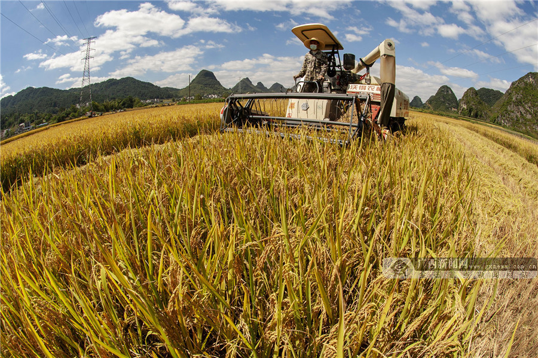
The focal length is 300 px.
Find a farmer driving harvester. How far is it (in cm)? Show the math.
Location: (314, 66)
Edges: (311, 91), (316, 37)
Span in the image = sqrt((316 - 311)^2 + (91 - 37)^2) = 54 px
Actual span: about 83.8 cm
Depth = focal length * actual span / span in the image = 300 * 83.8 / 54 = 465.6 cm
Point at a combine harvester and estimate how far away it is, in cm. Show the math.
Location: (332, 104)
Edges: (220, 117), (393, 85)
Span in the image = sqrt((393 - 220)^2 + (117 - 85)^2) = 176 px
Actual span: about 247.7 cm
Depth = focal length * actual span / span in the image = 300 * 247.7 / 176 = 422.2 cm
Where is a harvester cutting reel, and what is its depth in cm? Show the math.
Location: (298, 114)
Edges: (220, 113), (370, 116)
Span in the image = sqrt((370 - 220)^2 + (116 - 113)^2) = 150 px
Actual span: about 204.5 cm
Depth = focal length * actual span / span in the image = 300 * 204.5 / 150 = 409.0 cm
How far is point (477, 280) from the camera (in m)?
1.541
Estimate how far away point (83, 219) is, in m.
1.873
